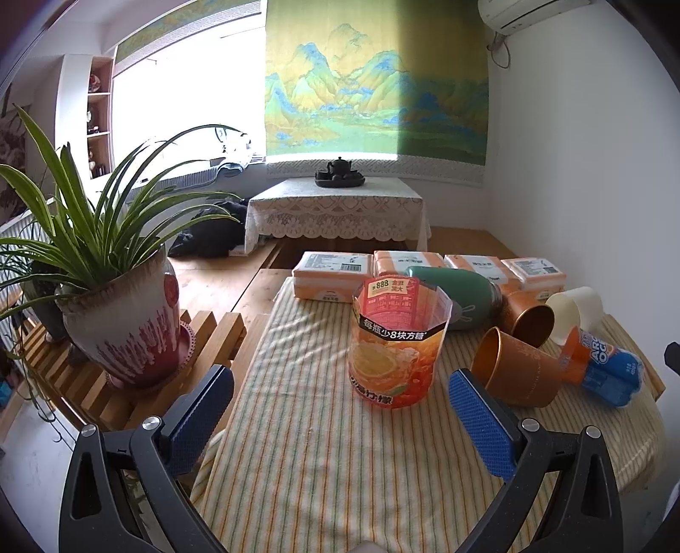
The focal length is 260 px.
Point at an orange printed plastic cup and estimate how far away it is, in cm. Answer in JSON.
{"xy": [397, 344], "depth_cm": 17.6}
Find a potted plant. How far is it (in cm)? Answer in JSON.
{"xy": [123, 314], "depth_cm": 17.6}
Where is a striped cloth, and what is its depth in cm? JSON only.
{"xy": [306, 446], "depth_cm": 18.6}
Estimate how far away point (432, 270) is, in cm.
29.1
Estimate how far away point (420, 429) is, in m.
0.198
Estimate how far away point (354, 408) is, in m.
0.221
